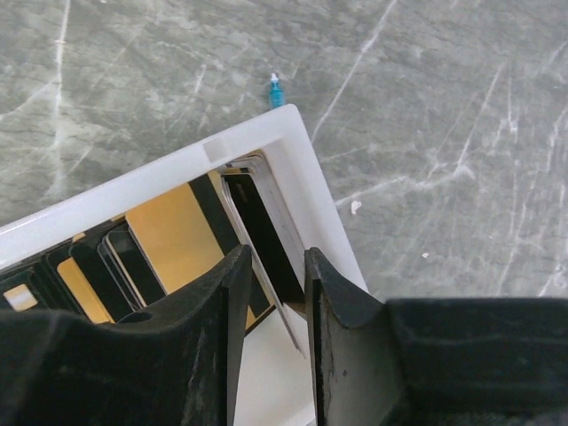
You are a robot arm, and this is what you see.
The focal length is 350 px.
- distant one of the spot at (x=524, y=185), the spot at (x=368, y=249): The spot at (x=524, y=185).
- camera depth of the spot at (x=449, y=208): 27.5 centimetres.
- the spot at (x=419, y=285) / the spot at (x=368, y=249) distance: 5.8 centimetres.
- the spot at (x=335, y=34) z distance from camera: 22.1 centimetres.
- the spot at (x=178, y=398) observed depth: 6.2 centimetres.
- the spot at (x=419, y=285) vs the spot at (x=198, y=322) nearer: The spot at (x=198, y=322).
